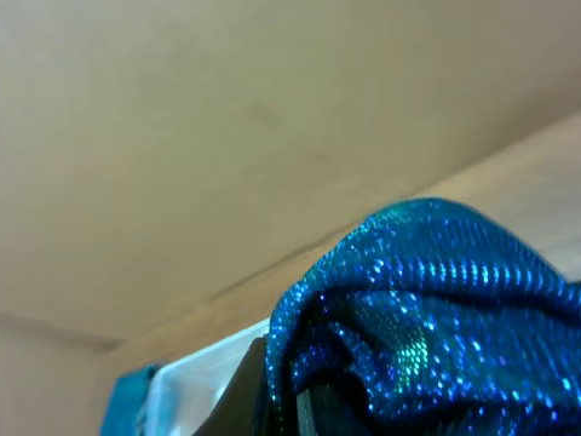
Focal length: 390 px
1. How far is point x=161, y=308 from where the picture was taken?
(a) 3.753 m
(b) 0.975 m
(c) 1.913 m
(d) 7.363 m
b
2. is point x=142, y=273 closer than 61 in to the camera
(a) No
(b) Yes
b
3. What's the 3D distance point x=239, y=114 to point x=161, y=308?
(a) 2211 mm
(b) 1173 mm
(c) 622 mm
c
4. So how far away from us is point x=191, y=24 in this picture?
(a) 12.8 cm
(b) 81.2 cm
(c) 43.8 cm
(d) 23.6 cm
c
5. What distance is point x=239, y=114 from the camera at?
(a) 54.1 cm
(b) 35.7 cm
a
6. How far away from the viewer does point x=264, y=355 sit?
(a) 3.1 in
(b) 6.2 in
a
